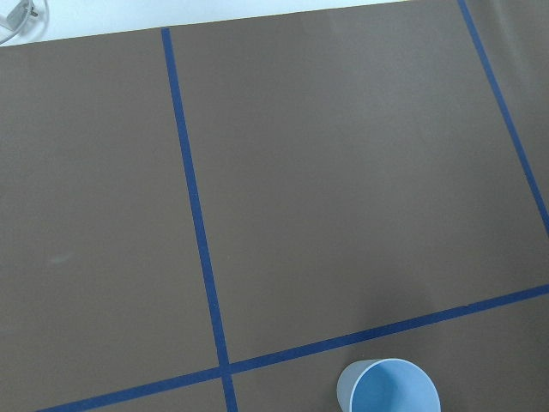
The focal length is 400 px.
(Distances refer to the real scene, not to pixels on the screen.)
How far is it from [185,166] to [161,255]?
10.3 cm

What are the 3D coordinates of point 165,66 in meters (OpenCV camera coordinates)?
(-0.130, -0.169, 0.478)

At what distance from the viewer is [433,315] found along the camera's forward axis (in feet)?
1.42

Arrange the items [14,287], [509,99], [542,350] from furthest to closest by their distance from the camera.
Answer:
[509,99]
[542,350]
[14,287]

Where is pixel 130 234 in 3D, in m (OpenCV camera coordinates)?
(-0.152, 0.029, 0.422)

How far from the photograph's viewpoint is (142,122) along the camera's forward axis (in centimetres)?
45.6

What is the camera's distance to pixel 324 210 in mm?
451

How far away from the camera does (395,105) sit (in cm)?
49.6

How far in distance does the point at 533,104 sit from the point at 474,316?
11.51 inches

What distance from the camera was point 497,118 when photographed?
0.51 meters

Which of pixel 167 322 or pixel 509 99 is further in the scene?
pixel 509 99

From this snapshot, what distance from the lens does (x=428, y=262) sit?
1.469 ft

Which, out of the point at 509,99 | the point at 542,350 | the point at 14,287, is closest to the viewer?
the point at 14,287

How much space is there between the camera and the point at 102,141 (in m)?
0.45

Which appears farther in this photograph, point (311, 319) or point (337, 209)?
point (337, 209)

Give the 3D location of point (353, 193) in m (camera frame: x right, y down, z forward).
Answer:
(0.092, -0.016, 0.460)

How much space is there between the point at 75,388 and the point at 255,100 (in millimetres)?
358

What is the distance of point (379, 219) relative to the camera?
0.46m

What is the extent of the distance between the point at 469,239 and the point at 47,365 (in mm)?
466

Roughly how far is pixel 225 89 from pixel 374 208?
0.740 feet

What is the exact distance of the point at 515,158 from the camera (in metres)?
0.49

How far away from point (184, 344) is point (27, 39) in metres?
0.50

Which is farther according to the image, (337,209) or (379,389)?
(337,209)
